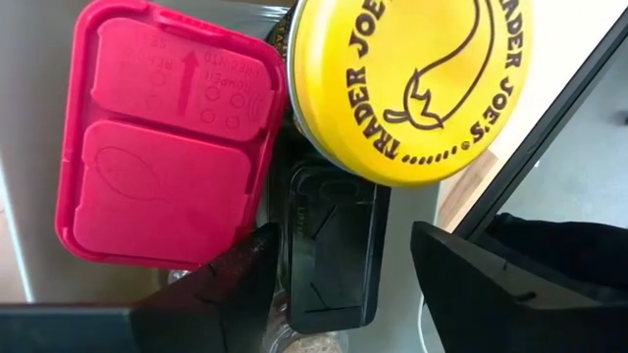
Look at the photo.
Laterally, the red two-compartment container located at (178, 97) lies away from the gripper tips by 0.04 m to the left.
